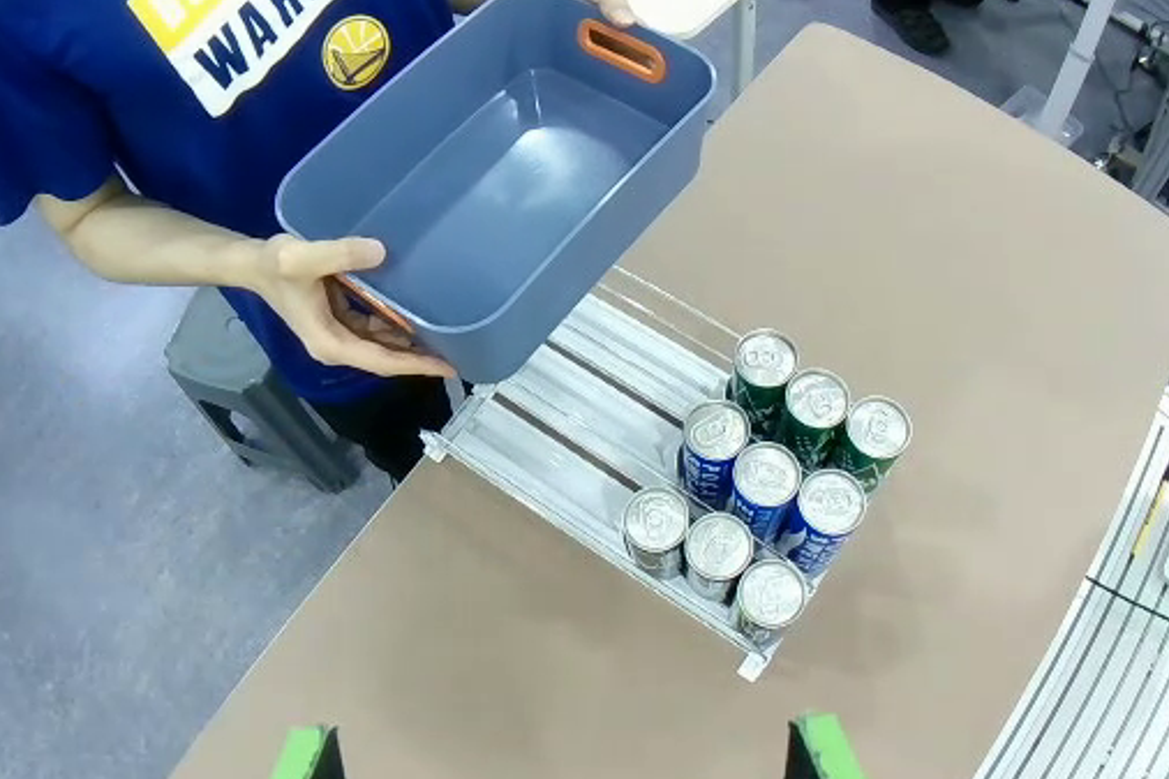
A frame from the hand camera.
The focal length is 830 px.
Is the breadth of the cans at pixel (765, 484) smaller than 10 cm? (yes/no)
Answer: yes
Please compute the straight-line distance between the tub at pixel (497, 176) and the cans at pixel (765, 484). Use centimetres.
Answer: approx. 31.5 cm
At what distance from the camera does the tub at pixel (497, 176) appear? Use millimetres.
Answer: approx. 623 mm
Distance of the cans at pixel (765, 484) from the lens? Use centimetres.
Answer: approx. 60.9 cm
